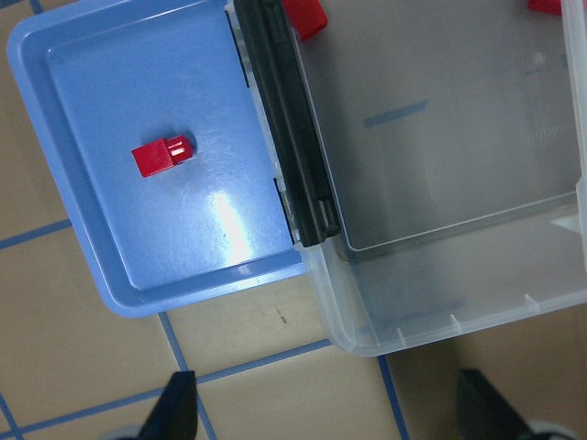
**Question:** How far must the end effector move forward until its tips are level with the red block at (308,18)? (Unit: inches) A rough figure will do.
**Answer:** 11 in

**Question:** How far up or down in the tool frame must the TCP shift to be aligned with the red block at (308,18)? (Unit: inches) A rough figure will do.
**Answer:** 9 in up

